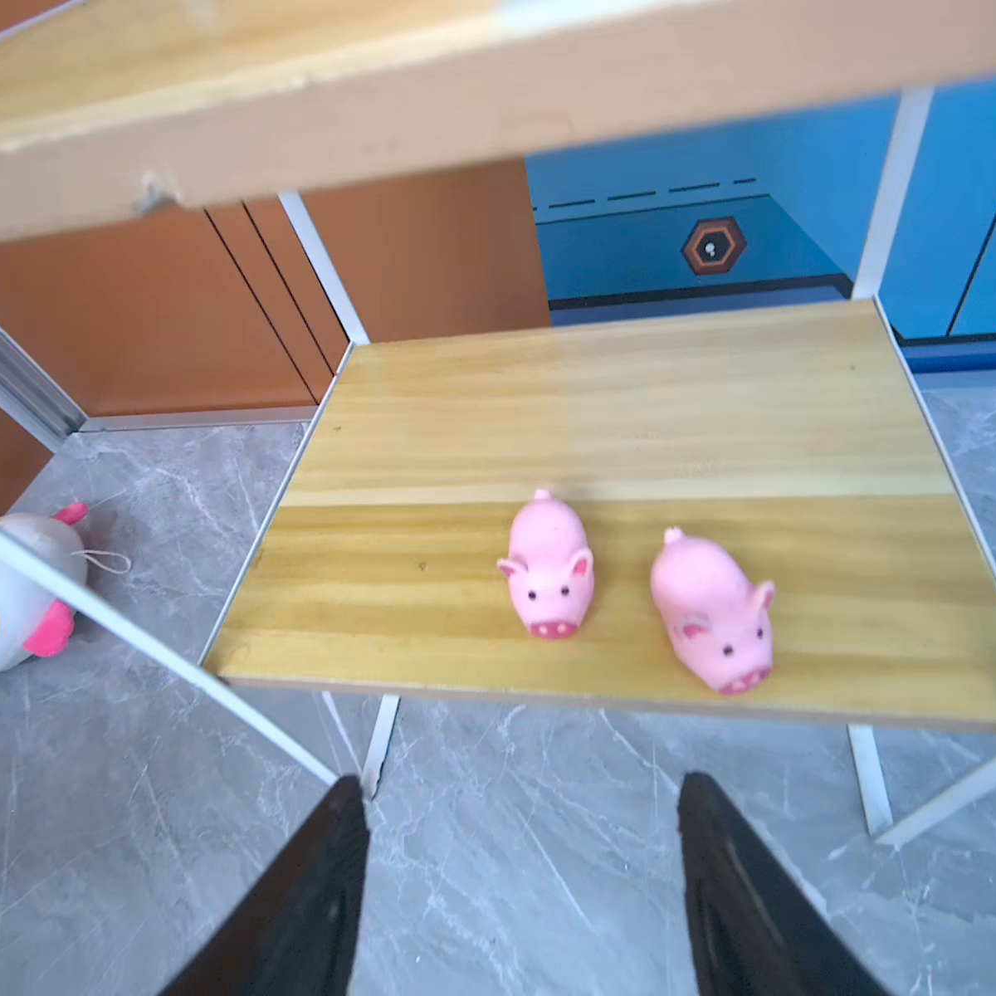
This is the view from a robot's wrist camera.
The gap between the jaw tips and the small pink pig near column 549, row 562 is about 10.1 cm.
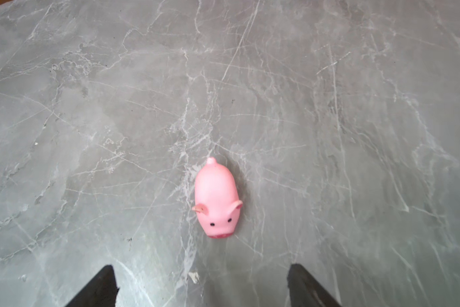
The gap between the jaw tips and the pink pig is about 5.2 cm.
